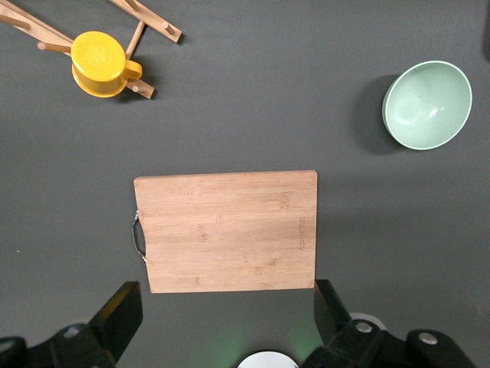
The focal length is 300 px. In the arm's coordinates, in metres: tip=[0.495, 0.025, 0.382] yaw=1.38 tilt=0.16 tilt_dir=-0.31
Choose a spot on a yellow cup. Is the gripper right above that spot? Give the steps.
Yellow cup: pixel (101, 68)
Going straight down, the gripper lands at: (245, 169)
Error right in the picture ≈ -0.187 m
Error up in the picture ≈ 0.162 m
Picture right, in the arm's axes = (cos(yaw), sin(yaw)) = (cos(1.38), sin(1.38)) = (0.190, 0.982)
Picture up, in the arm's axes = (-sin(yaw), cos(yaw)) = (-0.982, 0.190)
Move = error right × picture right + error up × picture up = -0.187 × (0.190, 0.982) + 0.162 × (-0.982, 0.190) = (-0.195, -0.153) m
Goal = tip + move = (0.495, 0.025) + (-0.195, -0.153) = (0.300, -0.128) m
Length of the move = √((-0.195)² + (-0.153)²) = 0.248 m
Lined up (within 0.02 m)? 0.248 ≥ 0.02, so no
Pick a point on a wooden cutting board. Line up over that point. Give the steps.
Wooden cutting board: pixel (222, 231)
Going straight down, the gripper lands at: (245, 169)
Error right in the picture ≈ -0.046 m
Error up in the picture ≈ -0.117 m
Picture right, in the arm's axes = (cos(yaw), sin(yaw)) = (cos(1.38), sin(1.38)) = (0.190, 0.982)
Picture up, in the arm's axes = (-sin(yaw), cos(yaw)) = (-0.982, 0.190)
Move = error right × picture right + error up × picture up = -0.046 × (0.190, 0.982) + (-0.117) × (-0.982, 0.190) = (0.106, -0.067) m
Goal = tip + move = (0.495, 0.025) + (0.106, -0.067) = (0.601, -0.042) m
Length of the move = √(0.106² + (-0.067)²) = 0.125 m
Lined up to begin with (within 0.02 m)? 0.125 ≥ 0.02, so no
